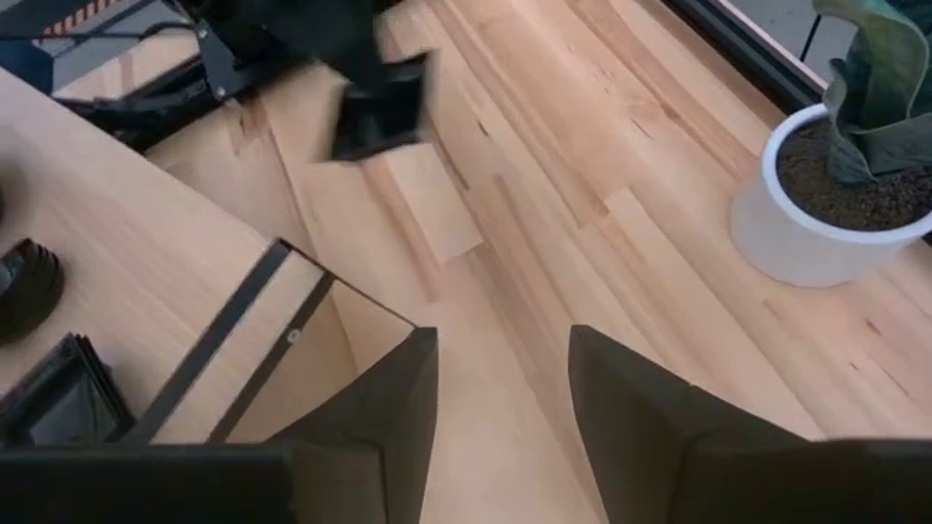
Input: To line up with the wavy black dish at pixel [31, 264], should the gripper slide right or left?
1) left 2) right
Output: 1
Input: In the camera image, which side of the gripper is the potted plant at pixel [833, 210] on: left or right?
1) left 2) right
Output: 2
